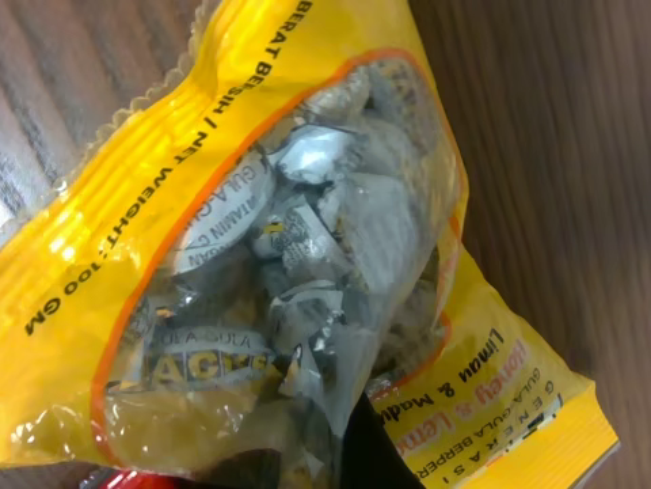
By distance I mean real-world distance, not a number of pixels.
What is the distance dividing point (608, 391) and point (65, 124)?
0.192m

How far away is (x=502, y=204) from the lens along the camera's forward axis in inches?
5.18

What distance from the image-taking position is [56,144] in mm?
97

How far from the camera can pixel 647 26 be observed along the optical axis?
0.129 m

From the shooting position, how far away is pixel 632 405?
168 millimetres

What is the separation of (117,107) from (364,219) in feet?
0.204

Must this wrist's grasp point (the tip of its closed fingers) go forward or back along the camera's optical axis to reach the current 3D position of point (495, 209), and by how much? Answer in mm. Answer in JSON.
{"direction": "forward", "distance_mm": 36}

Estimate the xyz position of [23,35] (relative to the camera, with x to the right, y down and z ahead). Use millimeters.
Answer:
(-65, -45, 91)

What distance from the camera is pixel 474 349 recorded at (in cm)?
11.6

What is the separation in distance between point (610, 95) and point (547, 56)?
0.026 metres

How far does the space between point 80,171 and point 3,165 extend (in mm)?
17

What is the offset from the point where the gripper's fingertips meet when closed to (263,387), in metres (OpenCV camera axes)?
(-0.008, -0.004, -0.004)

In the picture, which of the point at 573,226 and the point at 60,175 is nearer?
the point at 60,175

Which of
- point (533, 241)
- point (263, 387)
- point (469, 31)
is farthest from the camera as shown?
point (533, 241)

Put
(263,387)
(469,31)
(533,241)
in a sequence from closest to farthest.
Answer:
(263,387) < (469,31) < (533,241)

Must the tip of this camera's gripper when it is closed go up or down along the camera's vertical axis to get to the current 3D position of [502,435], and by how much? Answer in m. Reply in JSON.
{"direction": "down", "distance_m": 0.019}

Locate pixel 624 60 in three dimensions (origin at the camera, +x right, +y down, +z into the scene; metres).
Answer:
(0.087, -0.053, 0.130)

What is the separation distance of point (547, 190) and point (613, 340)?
0.064 meters

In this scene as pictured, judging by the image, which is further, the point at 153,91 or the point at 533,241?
the point at 533,241

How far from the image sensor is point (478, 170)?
0.415 ft

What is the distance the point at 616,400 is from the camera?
165mm

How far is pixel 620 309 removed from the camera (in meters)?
0.154

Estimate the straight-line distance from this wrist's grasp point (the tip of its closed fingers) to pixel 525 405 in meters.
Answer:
0.066

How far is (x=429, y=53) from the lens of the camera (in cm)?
11.4

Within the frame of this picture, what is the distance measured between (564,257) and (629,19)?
0.230 ft

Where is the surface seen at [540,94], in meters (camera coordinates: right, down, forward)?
(0.060, -0.042, 0.126)

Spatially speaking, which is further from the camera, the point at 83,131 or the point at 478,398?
the point at 478,398
